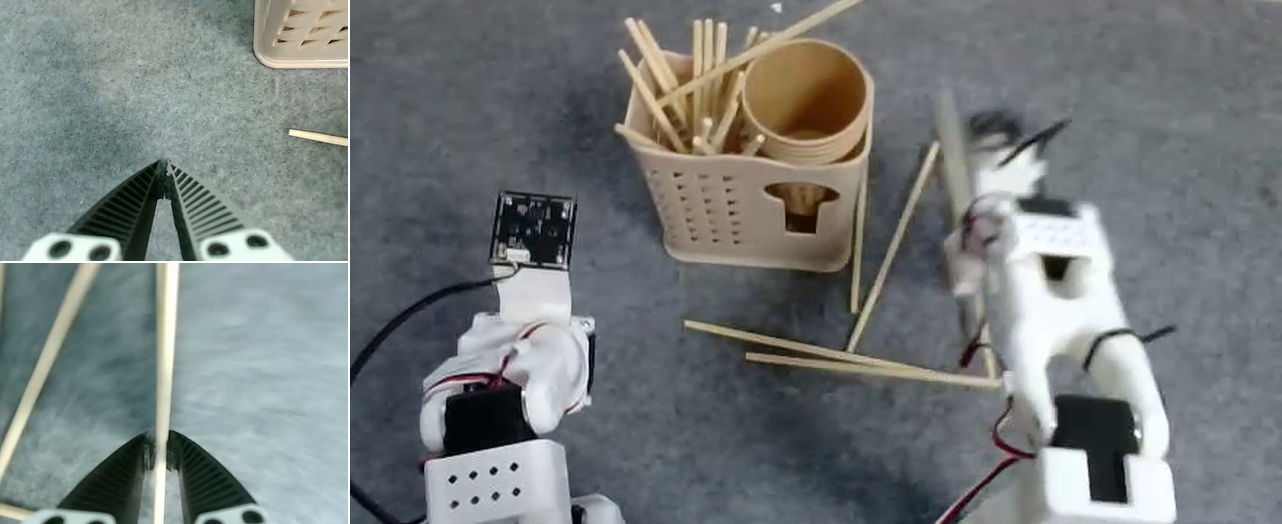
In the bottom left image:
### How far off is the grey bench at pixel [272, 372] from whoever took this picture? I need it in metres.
0.139 metres

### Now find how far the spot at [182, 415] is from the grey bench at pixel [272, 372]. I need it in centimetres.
5.6 centimetres

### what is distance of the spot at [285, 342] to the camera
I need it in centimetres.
13.5 centimetres

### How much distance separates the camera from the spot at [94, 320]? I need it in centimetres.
13.0 centimetres

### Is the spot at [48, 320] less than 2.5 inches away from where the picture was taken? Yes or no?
no

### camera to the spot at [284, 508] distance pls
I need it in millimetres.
163 millimetres

